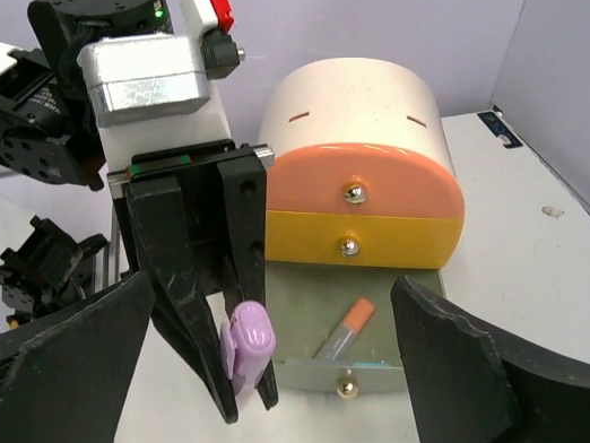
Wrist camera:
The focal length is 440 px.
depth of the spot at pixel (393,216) Estimated at 43.4 centimeters.
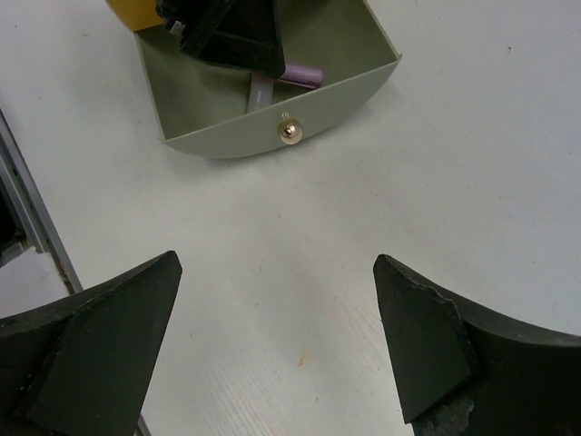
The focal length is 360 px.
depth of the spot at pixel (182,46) Estimated at 22.1 centimeters.
